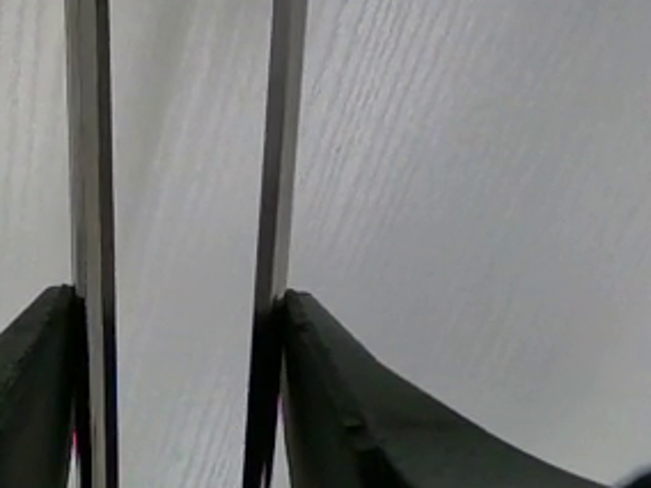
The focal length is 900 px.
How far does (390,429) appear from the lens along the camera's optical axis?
0.090 metres

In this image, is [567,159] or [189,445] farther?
[189,445]

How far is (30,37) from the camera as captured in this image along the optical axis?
0.712 ft

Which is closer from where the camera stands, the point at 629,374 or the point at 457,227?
the point at 457,227

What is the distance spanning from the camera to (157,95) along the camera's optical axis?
22.8 cm

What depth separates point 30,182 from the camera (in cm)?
24.0

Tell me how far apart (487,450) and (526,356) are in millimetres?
201

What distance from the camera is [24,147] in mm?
234

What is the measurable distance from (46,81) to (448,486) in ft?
0.595

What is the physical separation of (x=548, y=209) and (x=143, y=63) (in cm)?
11.7

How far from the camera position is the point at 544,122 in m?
0.240

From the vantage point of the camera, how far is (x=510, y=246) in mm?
260

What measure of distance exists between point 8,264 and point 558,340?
0.165 m

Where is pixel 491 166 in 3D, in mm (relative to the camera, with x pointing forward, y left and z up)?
(246, -43, 21)

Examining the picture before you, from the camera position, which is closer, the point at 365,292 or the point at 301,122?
the point at 301,122

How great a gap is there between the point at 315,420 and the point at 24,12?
15.2cm

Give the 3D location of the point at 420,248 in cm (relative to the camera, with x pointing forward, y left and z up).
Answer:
(25.9, -2.6, -0.1)

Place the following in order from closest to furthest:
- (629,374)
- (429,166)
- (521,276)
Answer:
(429,166) < (521,276) < (629,374)

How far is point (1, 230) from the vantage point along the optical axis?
0.248 meters

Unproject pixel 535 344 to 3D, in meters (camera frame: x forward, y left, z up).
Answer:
(0.280, -0.062, -0.030)

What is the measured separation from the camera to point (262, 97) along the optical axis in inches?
9.07

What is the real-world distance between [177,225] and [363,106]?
0.062 m

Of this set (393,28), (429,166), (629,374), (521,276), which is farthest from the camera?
(629,374)
